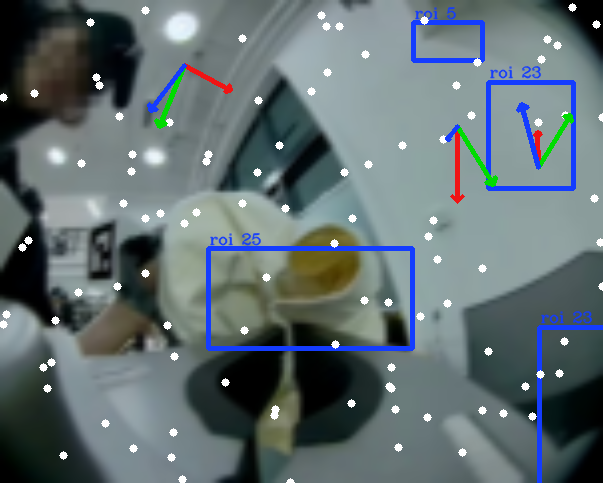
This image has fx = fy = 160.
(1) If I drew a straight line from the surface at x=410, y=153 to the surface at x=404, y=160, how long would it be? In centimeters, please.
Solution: 5 cm
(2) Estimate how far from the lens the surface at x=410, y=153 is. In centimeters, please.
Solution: 78 cm
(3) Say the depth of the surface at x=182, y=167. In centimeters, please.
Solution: 345 cm
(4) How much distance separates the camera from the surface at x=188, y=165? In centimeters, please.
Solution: 349 cm
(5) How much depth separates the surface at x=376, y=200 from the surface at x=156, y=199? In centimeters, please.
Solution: 257 cm
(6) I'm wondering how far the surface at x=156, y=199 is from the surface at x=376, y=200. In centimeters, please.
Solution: 539 cm
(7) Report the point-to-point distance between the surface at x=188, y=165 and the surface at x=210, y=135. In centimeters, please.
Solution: 126 cm
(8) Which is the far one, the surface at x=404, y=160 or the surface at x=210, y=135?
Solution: the surface at x=210, y=135
